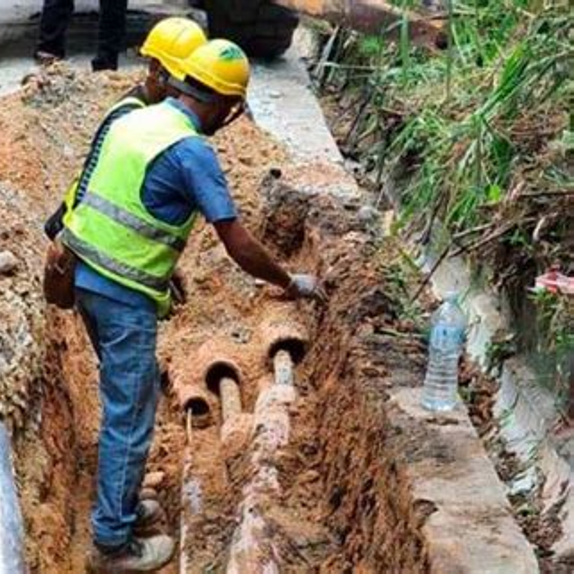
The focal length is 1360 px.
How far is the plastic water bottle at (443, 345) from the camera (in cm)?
460.9
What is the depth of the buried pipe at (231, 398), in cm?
595.7
